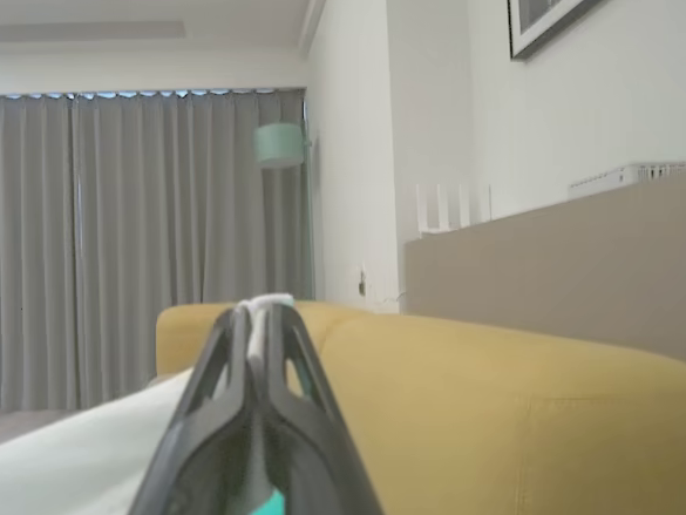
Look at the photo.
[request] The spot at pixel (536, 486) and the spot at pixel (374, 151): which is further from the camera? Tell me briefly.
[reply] The spot at pixel (374, 151), I'd say.
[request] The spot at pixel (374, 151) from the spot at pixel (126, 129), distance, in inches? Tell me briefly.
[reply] Straight line: 86.0 inches.
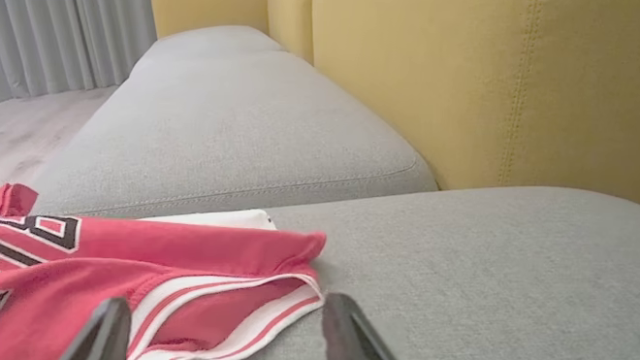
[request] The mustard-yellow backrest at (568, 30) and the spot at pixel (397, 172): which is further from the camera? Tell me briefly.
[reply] The spot at pixel (397, 172), I'd say.
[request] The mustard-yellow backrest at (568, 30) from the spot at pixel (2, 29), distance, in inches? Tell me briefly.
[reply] Straight line: 148.7 inches.
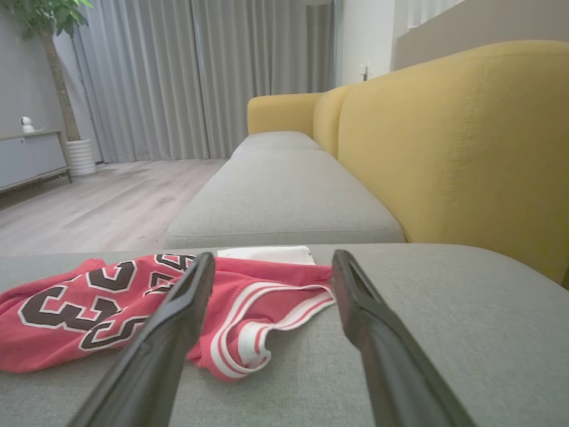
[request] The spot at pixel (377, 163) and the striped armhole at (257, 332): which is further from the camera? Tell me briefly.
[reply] The spot at pixel (377, 163), I'd say.
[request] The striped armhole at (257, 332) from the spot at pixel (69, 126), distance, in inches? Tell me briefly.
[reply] Straight line: 142.3 inches.
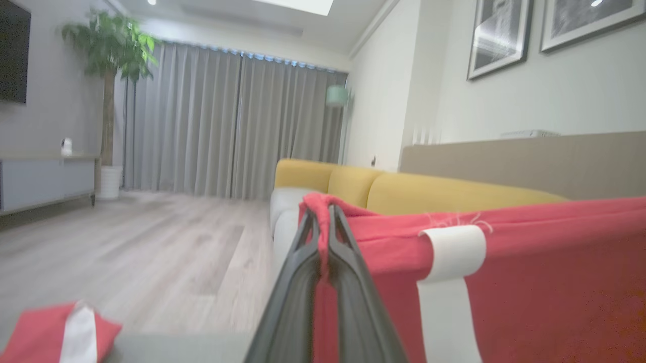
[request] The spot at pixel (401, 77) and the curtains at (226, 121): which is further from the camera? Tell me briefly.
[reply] The curtains at (226, 121), I'd say.
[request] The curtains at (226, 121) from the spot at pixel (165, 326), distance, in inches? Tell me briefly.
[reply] Straight line: 121.8 inches.
